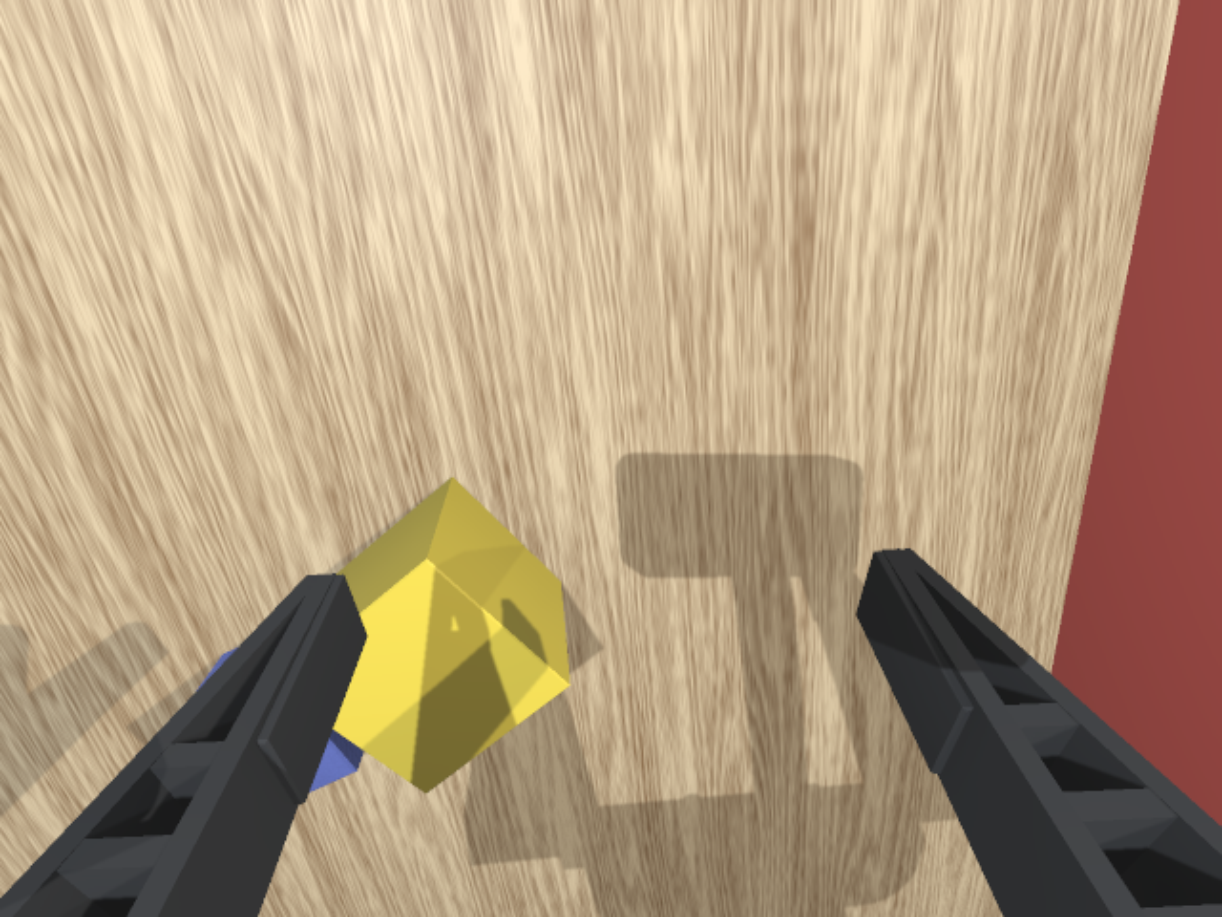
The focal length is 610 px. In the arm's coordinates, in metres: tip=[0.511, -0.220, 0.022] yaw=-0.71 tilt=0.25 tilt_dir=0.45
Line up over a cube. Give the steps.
Cube: pixel (449, 639)
Going straight down, the gripper lands at: (570, 414)
Offset right in the image ≈ -0.036 m
Offset up in the image ≈ -0.040 m
Image right, in the arm's axes = (cos(yaw), sin(yaw)) = (cos(-0.71), sin(-0.71)) = (0.758, -0.652)
Image up, in the arm's axes = (-sin(yaw), cos(yaw)) = (0.652, 0.758)
Move = offset right × image right + offset up × image up = -0.036 × (0.758, -0.652) + (-0.040) × (0.652, 0.758) = (-0.053, -0.007) m
Goal = tip + move = (0.511, -0.220) + (-0.053, -0.007) = (0.458, -0.227) m
Distance to move = √((-0.053)² + (-0.007)²) = 0.053 m
Lined up before the move (within 0.02 m)? 0.053 ≥ 0.02, so no
